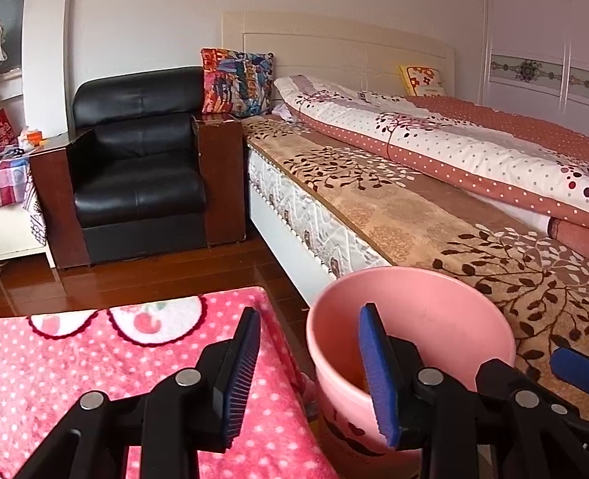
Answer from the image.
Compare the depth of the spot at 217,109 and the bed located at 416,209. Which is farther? spot at 217,109
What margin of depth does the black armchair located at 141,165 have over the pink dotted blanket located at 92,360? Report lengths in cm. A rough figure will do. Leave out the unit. 106
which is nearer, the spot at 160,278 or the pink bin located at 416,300 pink bin located at 416,300
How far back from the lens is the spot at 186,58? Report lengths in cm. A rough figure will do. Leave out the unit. 162
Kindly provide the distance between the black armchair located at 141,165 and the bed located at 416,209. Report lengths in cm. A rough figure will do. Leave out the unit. 121
